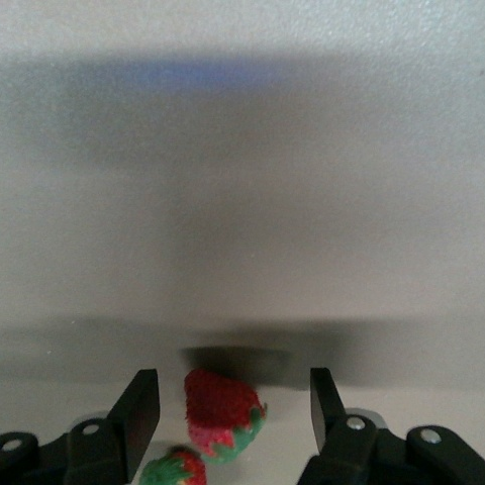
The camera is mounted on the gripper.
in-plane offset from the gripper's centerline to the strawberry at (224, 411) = Left 0.3 centimeters / down 0.3 centimeters.
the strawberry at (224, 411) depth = 15.0 centimeters.
